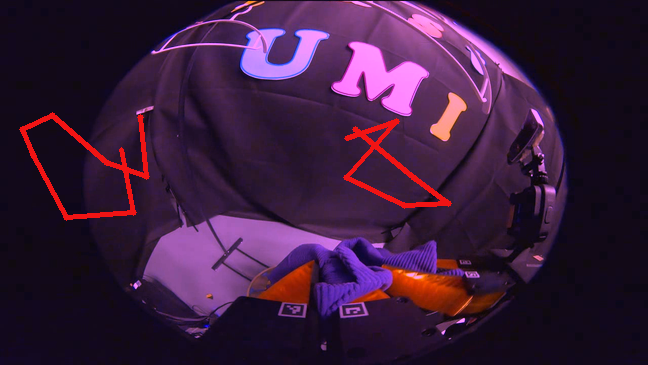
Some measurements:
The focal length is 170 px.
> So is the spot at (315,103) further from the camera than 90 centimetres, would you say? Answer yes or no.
no
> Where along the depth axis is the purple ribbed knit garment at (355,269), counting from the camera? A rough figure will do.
10 centimetres
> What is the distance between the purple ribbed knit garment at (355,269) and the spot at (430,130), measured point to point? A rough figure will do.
63 centimetres
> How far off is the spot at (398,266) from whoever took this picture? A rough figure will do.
11 centimetres
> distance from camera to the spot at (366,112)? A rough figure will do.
47 centimetres
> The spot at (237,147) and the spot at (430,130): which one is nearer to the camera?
the spot at (430,130)
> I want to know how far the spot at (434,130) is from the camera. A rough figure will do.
49 centimetres
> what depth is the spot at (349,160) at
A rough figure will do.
59 centimetres
